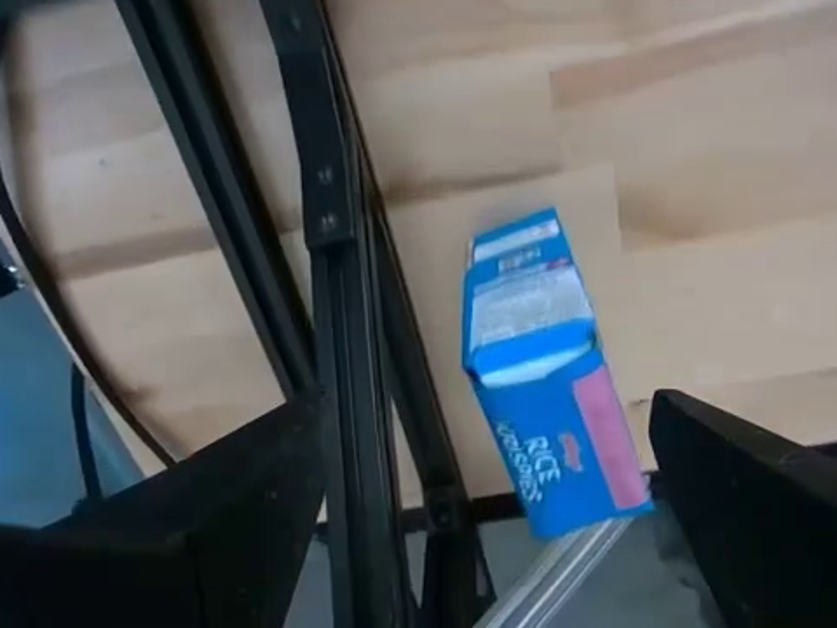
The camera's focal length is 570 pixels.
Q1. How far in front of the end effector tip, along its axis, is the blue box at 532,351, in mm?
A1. roughly 54 mm

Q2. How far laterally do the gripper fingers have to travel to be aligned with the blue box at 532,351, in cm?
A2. right: 1.4 cm

